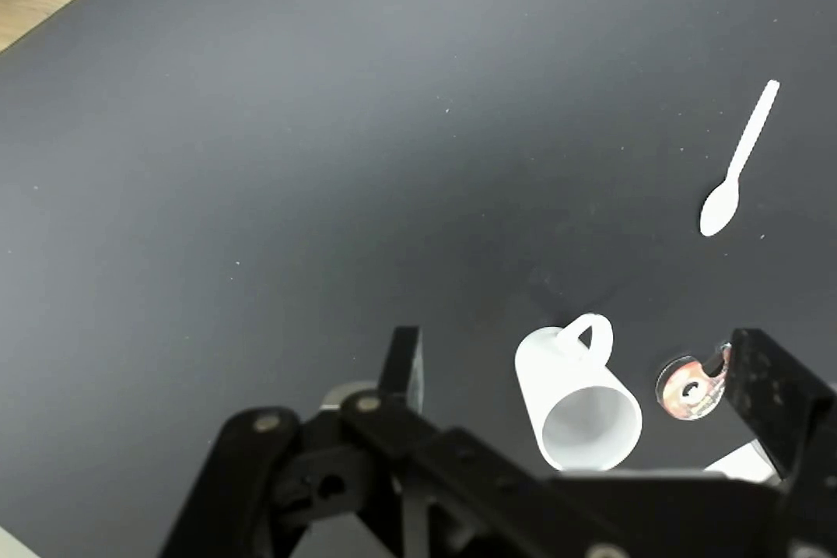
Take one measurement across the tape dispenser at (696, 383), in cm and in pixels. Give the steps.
True span ≈ 6.9 cm
Opposite edges: (688, 355), (706, 415)
Apparent span = sqrt((706 - 688)^2 + (415 - 355)^2) = 63 px
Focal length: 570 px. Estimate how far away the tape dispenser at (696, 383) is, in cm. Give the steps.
Distance from the camera = focal length * true span / apparent span = 570 * 6.9 / 63 = 62.4 cm
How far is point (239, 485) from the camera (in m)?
0.09
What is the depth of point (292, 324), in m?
0.53
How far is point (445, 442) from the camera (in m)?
0.10
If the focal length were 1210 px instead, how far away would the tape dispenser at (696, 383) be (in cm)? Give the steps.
Distance from the camera = focal length * true span / apparent span = 1210 * 6.9 / 63 = 132.5 cm
